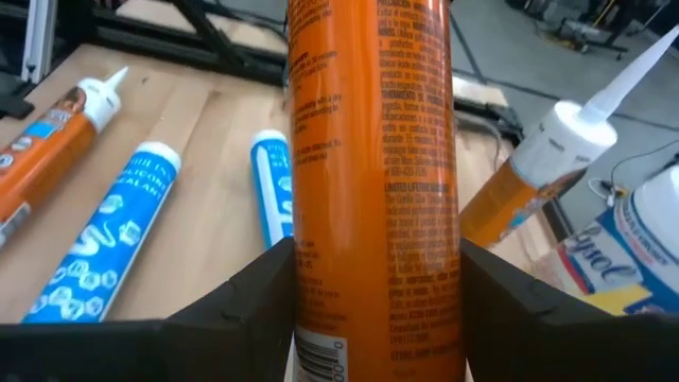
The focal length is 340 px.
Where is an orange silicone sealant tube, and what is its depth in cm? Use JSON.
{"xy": [378, 330], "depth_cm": 7.6}
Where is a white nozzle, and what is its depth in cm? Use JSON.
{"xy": [602, 105], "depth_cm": 20.5}
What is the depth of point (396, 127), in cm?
8.0
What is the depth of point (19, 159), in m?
0.31
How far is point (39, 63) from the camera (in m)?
0.43
